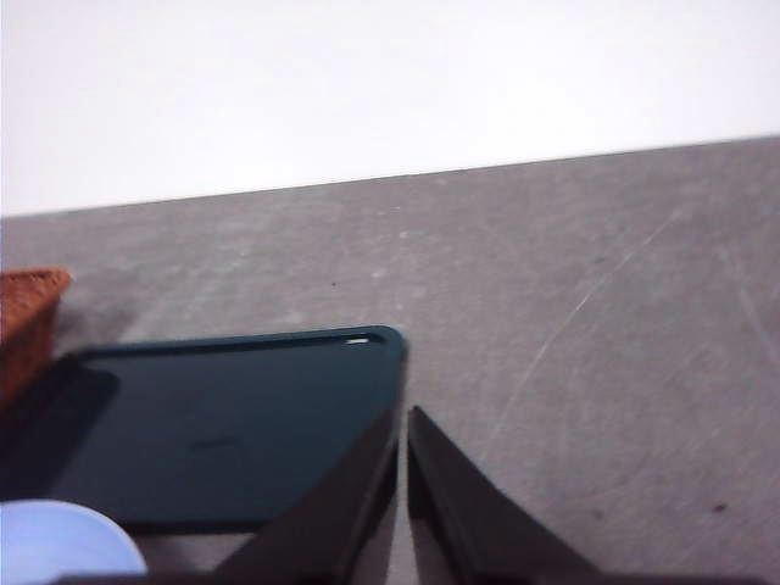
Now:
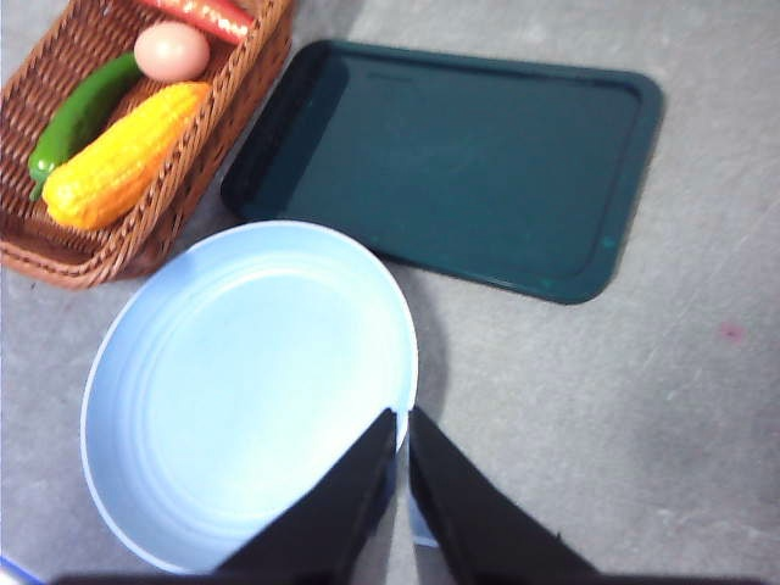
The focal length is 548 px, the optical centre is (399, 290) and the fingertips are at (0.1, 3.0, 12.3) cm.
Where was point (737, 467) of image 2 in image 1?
out of view
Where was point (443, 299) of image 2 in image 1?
[202, 560]
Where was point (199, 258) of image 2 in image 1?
out of view
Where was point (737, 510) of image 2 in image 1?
out of view
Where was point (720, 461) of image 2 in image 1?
out of view
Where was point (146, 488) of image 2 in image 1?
out of view
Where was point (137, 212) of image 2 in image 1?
out of view
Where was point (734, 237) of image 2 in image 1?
[489, 427]
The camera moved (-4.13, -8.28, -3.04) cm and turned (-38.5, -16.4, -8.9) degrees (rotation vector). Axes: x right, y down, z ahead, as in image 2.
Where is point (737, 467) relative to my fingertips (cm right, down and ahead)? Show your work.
Match in image 1: out of view, so can't triangulate
Estimated depth ≈ 25.5 cm
Right of the camera = (x − centre x) × depth ÷ focal length = (737 − 399) × 25.5 ÷ 548 = 15.7 cm
Down from the camera = (y − centre y) × depth ÷ focal length = (467 − 290) × 25.5 ÷ 548 = 8.2 cm
Offset = (right, down, depth) − fingertips = (15.7, 8.2, 25.5) − (0.1, 3.0, 12.3) = (15.6, 5.2, 13.2) cm
Would the fingertips close on that exact spot? no
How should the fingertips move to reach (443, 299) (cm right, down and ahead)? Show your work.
Match in image 1: (202, 560)
Lens distortion: small
Corrected for the turn = (202, 560) rotated by (38.5, 16.4, 8.9) degrees = (372, 148)
Parallax in y = 148 − 299 = -151 px
Pixels from centre = 148 − 290 = -142 px
Depth = (focal length × move down − pixels from centre × move ahead) ÷ parallax = (548 × (-8.28) − (-142) × (-3.04)) ÷ (-151) = (-4537.44 − 431.68) ÷ (-151) = -4969.12 ÷ (-151) = 32.9 cm
Right of the camera = (x − centre x) × depth ÷ focal length = (443 − 399) × 32.9 ÷ 548 = 2.6 cm
Down from the camera = (y − centre y) × depth ÷ focal length = (299 − 290) × 32.9 ÷ 548 = 0.5 cm
Offset = (right, down, depth) − fingertips = (2.6, 0.5, 32.9) − (0.1, 3.0, 12.3) = (2.5, -2.5, 20.6) cm
Would the fingertips close on that exact spot? no
